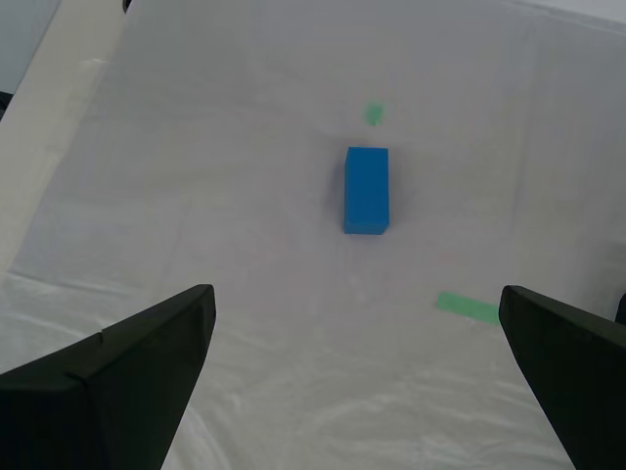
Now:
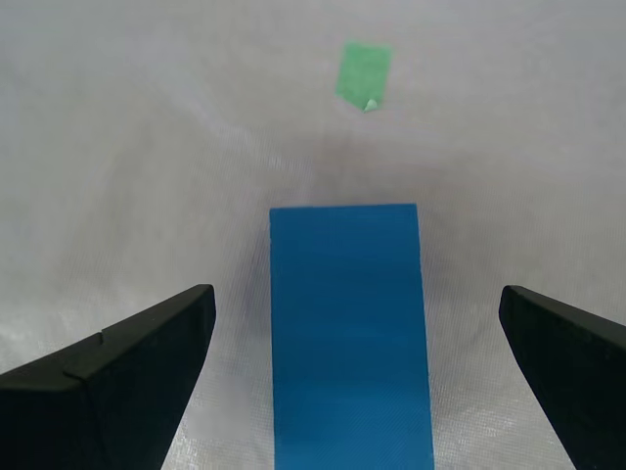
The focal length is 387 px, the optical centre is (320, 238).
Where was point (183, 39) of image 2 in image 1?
[310, 96]
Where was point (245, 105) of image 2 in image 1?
[332, 121]
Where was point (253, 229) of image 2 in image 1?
[333, 161]
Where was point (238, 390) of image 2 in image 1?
[326, 210]
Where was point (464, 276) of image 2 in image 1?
[401, 181]
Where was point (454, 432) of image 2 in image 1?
[395, 226]
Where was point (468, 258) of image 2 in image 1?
[403, 175]
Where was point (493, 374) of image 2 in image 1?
[408, 210]
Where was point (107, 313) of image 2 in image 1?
[282, 185]
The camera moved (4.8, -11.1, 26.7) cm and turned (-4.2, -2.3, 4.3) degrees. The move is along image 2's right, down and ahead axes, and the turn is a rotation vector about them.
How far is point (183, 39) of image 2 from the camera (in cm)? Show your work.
In image 1: (310, 96)
Lens distortion: small
Corrected for the turn = (310, 96) rotated by (4.2, 2.3, -4.3) degrees = (313, 64)
Shift in x = 313 - 183 = 130 px
Pixels from centre = 313 - 320 = -7 px
Depth = (focal length · move right - pixels from centre · move ahead) / shift = (387 · 4.8 - (-7) · 26.7) / 130 = (1857.6 - (-186.9)) / 130 = 2044.5 / 130 = 15.7 cm
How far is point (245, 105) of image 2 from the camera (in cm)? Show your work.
In image 1: (332, 121)
Lens distortion: small
Corrected for the turn = (332, 121) rotated by (4.2, 2.3, -4.3) degrees = (338, 88)
Shift in x = 338 - 245 = 93 px
Pixels from centre = 338 - 320 = 18 px
Depth = (focal length · move right - pixels from centre · move ahead) / shift = (387 · 4.8 - 18 · 26.7) / 93 = (1857.6 - 480.6) / 93 = 1377 / 93 = 14.8 cm
